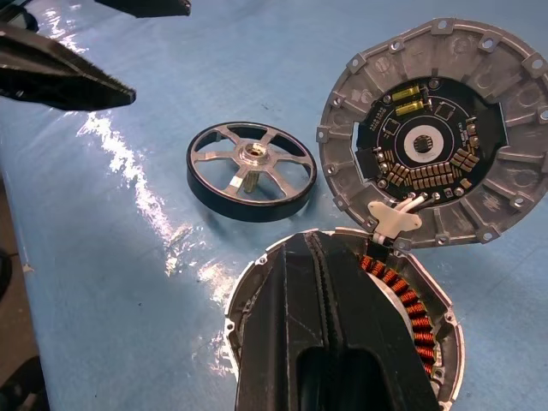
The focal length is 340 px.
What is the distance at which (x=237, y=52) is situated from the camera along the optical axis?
15.18 inches

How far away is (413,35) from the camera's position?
0.437 ft

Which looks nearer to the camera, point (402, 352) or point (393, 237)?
point (402, 352)

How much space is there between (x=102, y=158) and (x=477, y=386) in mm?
301

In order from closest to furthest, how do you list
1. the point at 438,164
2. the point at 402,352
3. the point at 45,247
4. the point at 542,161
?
the point at 402,352, the point at 542,161, the point at 438,164, the point at 45,247

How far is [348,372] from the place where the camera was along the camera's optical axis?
0.209 feet

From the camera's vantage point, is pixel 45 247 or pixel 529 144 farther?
pixel 45 247

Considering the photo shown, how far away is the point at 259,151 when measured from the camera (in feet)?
0.746

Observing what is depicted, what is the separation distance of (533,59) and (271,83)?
24.7 cm

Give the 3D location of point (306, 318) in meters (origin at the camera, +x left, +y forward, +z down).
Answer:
(-0.007, 0.067, 0.022)

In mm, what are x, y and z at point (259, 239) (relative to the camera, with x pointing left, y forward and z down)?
(7, 219, 22)

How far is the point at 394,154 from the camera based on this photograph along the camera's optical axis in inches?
6.14

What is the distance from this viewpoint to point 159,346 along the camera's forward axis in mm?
180

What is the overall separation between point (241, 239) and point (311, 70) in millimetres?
210

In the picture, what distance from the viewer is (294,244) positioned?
93mm

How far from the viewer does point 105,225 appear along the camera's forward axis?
24.0 centimetres

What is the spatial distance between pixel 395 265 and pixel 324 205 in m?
0.076

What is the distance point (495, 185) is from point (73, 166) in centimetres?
30.2

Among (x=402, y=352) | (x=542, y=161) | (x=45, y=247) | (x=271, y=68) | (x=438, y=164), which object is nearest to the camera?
(x=402, y=352)

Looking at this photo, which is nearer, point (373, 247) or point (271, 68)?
point (373, 247)

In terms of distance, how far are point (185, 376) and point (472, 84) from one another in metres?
0.184

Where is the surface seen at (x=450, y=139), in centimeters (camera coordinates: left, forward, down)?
(-7.7, 14.1, -2.8)

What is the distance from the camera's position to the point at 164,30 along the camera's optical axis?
45.0 centimetres
